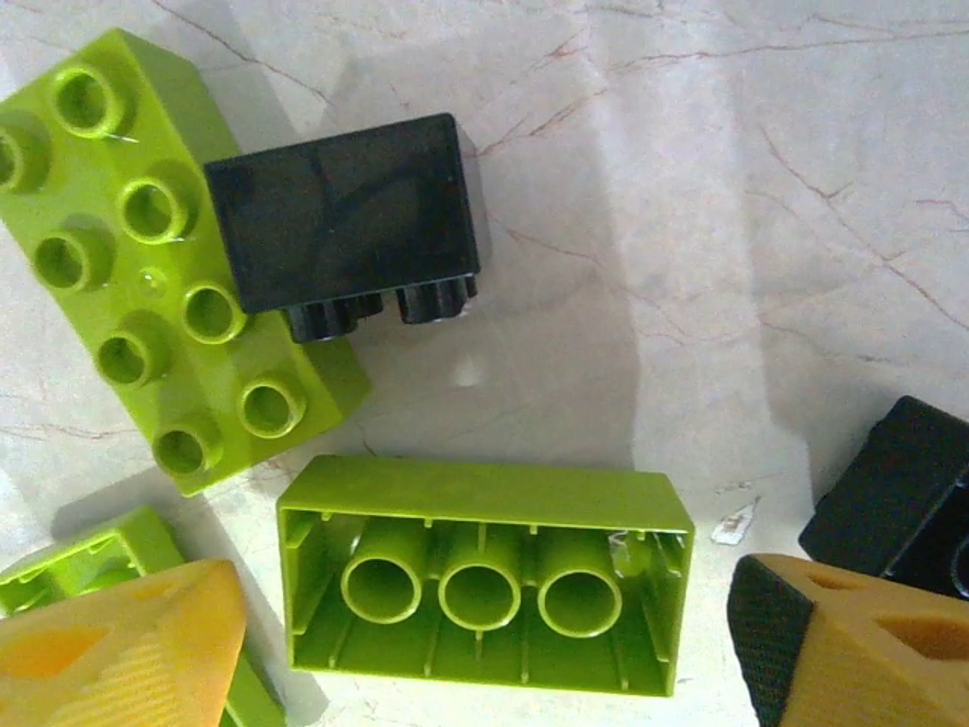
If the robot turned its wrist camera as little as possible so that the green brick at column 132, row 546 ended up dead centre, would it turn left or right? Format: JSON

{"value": "left"}

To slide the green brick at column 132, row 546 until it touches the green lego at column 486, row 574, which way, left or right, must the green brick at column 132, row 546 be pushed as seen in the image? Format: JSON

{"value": "right"}

